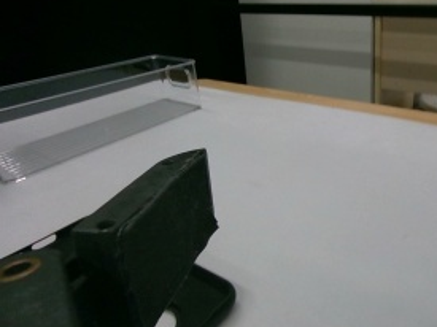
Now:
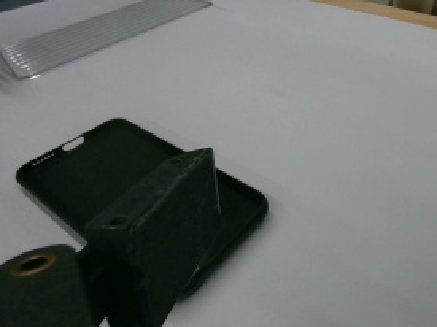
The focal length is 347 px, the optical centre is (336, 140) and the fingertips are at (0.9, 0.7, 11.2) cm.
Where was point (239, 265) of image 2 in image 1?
out of view
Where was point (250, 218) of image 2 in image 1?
[216, 308]
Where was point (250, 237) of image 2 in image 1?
out of view
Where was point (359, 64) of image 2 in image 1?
[336, 154]
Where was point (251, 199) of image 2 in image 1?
[218, 288]
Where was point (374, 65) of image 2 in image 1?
[350, 154]
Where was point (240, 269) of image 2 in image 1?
out of view
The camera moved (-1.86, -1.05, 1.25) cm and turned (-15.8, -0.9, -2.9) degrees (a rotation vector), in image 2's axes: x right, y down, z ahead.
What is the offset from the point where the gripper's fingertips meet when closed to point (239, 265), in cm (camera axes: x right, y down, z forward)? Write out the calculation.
Match in image 1: out of view, so can't triangulate
Estimated depth ≈ 18.8 cm
Right of the camera = (x - centre x) × depth / focal length = (239 - 336) × 18.8 / 347 = -5.3 cm
Down from the camera = (y - centre y) × depth / focal length = (265 - 140) × 18.8 / 347 = 6.8 cm
Offset = (right, down, depth) - fingertips = (-5.3, 6.8, 18.8) - (0.9, 0.7, 11.2) = (-6.2, 6.1, 7.6) cm
Between the fingers? no
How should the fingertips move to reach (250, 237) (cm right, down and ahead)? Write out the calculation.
Match in image 1: out of view, so can't triangulate
Estimated depth ≈ 20.3 cm
Right of the camera = (x - centre x) × depth / focal length = (250 - 336) × 20.3 / 347 = -5.0 cm
Down from the camera = (y - centre y) × depth / focal length = (237 - 140) × 20.3 / 347 = 5.7 cm
Offset = (right, down, depth) - fingertips = (-5.0, 5.7, 20.3) - (0.9, 0.7, 11.2) = (-5.9, 5.0, 9.1) cm
Between the fingers? no
